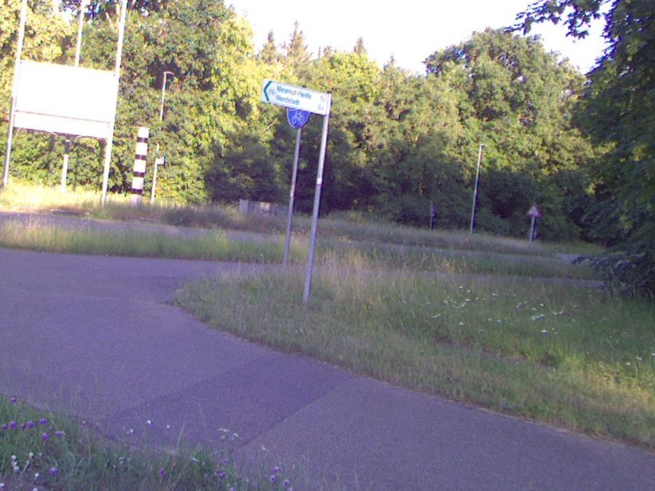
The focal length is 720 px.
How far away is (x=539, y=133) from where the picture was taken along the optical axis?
77921 millimetres

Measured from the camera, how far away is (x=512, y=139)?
7799 centimetres

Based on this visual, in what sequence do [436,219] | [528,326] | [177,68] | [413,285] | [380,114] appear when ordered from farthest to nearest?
[436,219]
[380,114]
[177,68]
[413,285]
[528,326]

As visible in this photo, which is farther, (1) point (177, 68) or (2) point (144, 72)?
(1) point (177, 68)

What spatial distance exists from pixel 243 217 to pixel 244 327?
66.3ft

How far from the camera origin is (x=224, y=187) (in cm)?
5066

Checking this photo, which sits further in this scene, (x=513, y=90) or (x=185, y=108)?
(x=513, y=90)

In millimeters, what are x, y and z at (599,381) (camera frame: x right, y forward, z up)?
(2423, 7230, -1173)

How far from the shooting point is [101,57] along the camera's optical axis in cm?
5114

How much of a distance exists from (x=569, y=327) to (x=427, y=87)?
190 ft

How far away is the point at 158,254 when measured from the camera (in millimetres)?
13407

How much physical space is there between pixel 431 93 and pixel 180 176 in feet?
89.3

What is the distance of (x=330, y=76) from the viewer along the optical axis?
74.3 metres

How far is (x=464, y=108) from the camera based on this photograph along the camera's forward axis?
74.9 m

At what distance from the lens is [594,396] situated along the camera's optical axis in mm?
6568

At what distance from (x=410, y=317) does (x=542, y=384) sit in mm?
2286

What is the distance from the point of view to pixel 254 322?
297 inches

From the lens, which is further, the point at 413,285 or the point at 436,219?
the point at 436,219

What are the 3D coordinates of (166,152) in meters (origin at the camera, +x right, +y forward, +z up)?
(-10.69, 46.71, 5.98)

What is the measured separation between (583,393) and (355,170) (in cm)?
5927

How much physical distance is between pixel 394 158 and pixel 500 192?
12.0m

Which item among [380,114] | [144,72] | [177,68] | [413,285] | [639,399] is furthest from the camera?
[380,114]

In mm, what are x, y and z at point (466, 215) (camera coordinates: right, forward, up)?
(12777, 71855, 2815)
